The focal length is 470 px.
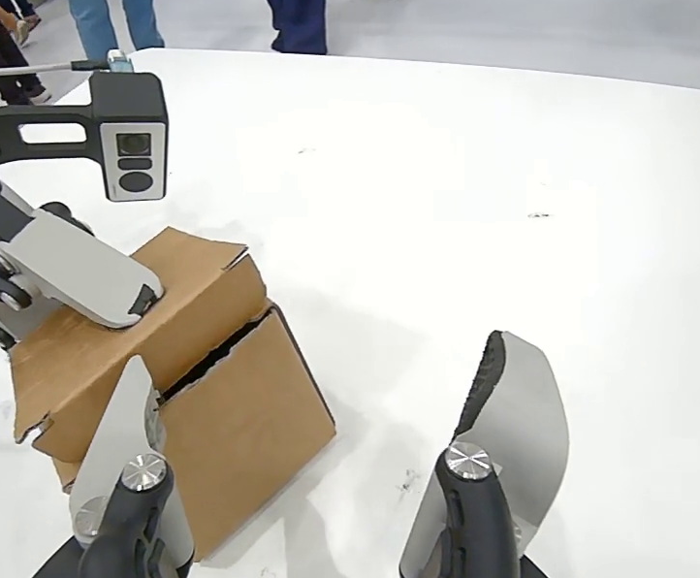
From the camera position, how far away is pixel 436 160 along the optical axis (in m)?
0.319

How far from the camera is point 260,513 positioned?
18.5cm

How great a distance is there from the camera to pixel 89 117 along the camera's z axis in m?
0.217

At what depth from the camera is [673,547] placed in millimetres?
151

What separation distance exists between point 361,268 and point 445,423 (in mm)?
106

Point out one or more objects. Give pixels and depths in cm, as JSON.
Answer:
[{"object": "top panel", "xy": [205, 299], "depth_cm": 13.6}]

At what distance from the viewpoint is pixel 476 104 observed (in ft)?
1.158

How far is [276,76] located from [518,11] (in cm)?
181.6

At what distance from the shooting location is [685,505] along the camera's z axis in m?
0.159

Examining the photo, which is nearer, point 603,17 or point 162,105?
point 162,105

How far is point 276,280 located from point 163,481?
0.658ft

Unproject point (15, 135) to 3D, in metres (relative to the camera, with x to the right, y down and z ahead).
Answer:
(-0.164, -0.075, 0.221)

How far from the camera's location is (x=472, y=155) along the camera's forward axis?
31.4 cm

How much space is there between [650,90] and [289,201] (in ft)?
0.822

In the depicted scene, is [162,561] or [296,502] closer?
[162,561]

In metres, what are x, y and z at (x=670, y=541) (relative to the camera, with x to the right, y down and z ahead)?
(0.111, 0.086, 0.152)

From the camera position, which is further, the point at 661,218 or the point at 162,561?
the point at 661,218

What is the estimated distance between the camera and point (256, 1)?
8.372 ft
